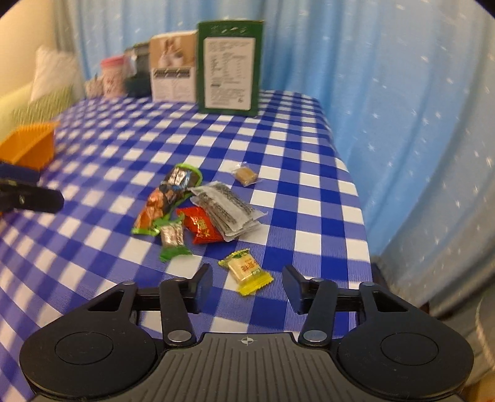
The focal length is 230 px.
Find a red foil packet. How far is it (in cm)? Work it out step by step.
Position in the image: (196, 221)
Opposite edges: (190, 230), (210, 219)
Size in the image = √((210 − 190)² + (230 − 219)²) = 23 px
Physical size ≈ 2.3 cm
Depth = focal length × physical size ÷ size in the image = 230 × 2.3 ÷ 23 = 23.0 cm
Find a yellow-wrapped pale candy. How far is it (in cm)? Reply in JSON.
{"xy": [250, 275], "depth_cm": 19.3}
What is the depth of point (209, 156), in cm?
34.1
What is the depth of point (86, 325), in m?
0.052
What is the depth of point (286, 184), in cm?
30.2
